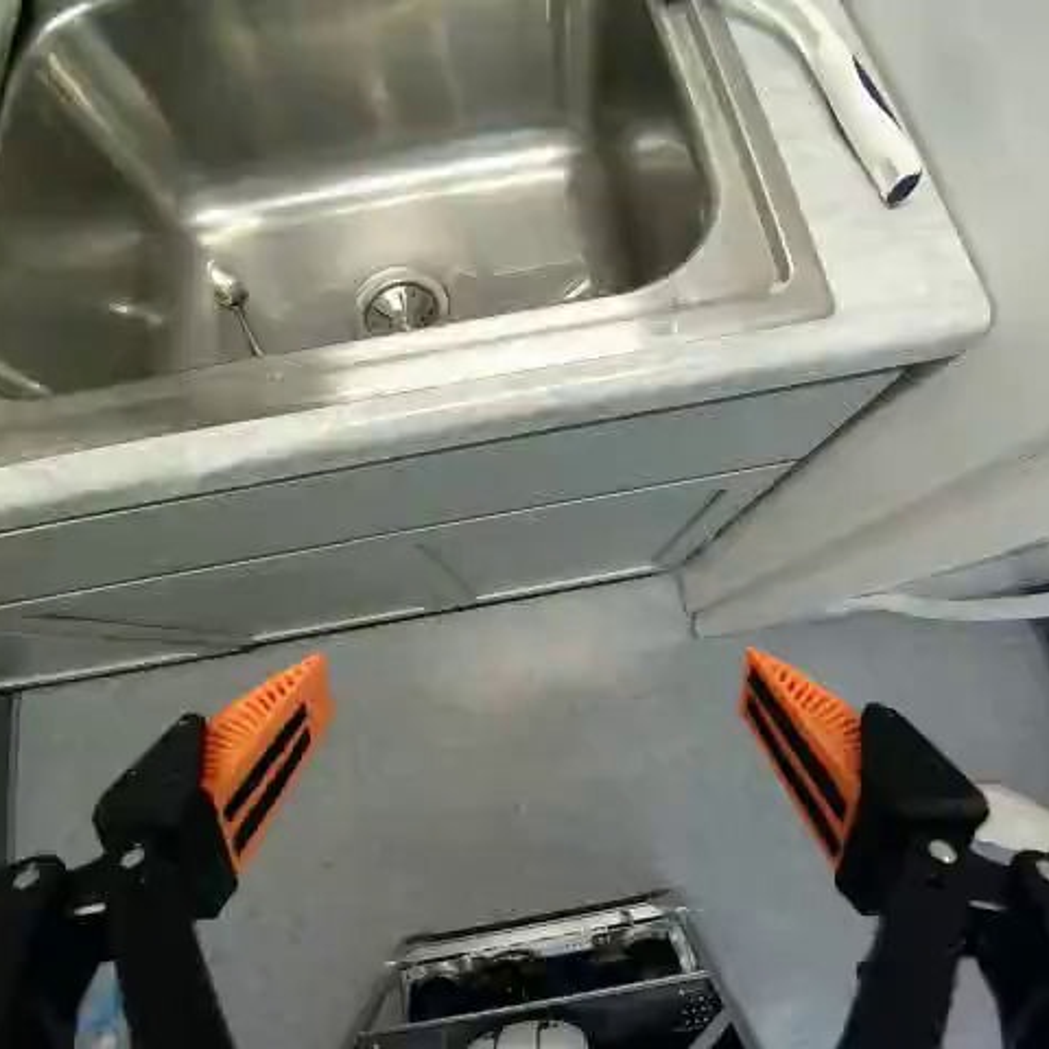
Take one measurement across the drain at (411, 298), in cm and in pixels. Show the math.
Actual size ~ 9.5 cm
Edges: (358, 307), (445, 293)
Size in pixels = sqrt((445 - 358)**2 + (307 - 293)**2) = 88 px
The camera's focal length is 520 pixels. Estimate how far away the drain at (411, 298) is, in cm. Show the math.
Distance = focal length * actual size / size in pixels = 520 * 9.5 / 88 = 56.1 cm
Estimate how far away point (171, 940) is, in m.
0.090
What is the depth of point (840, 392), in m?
0.366
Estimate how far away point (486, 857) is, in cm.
104.4
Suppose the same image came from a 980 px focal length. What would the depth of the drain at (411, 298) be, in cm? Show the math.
Distance = focal length * actual size / size in pixels = 980 * 9.5 / 88 = 105.8 cm
